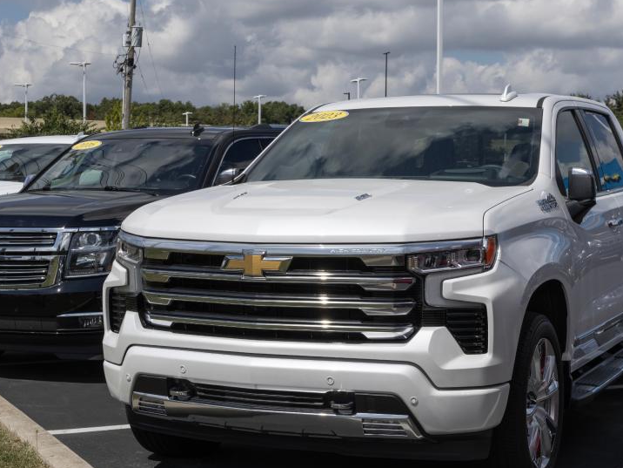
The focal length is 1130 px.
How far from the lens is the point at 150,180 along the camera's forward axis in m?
9.40

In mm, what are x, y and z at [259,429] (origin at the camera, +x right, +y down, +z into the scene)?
(-228, 859, 4945)

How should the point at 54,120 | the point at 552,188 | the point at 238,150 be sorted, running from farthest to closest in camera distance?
the point at 54,120
the point at 238,150
the point at 552,188

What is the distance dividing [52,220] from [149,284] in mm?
3051

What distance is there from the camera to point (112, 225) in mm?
8222

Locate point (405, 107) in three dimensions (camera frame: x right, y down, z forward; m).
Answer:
(0.57, -0.76, 6.85)

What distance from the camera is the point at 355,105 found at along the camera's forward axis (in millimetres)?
7118

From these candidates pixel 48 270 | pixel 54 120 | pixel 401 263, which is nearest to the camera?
pixel 401 263

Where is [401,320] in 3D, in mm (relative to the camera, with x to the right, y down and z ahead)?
(384, 368, 4820)

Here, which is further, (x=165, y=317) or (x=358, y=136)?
(x=358, y=136)

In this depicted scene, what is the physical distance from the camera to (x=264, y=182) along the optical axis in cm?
651

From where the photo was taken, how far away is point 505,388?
4945 millimetres

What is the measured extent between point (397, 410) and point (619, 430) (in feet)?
8.66

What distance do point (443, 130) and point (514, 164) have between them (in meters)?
0.54

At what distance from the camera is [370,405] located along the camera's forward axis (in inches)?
188

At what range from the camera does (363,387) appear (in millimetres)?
4741

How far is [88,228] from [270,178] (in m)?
1.99

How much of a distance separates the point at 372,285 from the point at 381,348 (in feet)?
0.88

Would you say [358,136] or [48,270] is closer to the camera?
[358,136]

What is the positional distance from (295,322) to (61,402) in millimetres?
3279

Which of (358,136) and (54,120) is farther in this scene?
(54,120)

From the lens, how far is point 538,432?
5.44 meters

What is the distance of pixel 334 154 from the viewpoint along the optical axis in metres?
6.63
